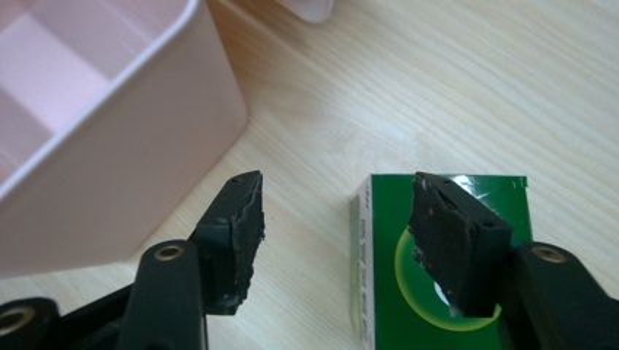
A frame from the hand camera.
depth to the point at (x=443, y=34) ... 0.252 meters.
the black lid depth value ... No black lid in this image.
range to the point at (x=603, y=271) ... 0.212 meters.
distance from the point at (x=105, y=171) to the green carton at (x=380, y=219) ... 0.120 meters.
